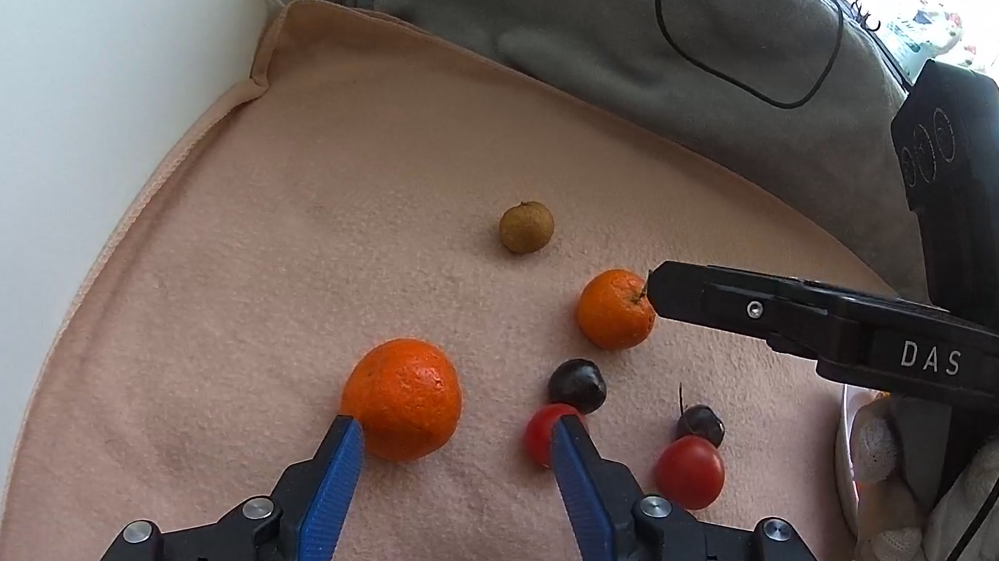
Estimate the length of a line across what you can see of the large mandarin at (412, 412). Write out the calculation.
Physical size ≈ 3.9 cm
Opposite edges: (369, 351), (439, 449)
Apparent size = √((439 - 369)² + (449 - 351)²) = 120 px
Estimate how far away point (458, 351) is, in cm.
17.4
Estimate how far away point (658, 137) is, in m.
0.283
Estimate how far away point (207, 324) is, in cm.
14.9
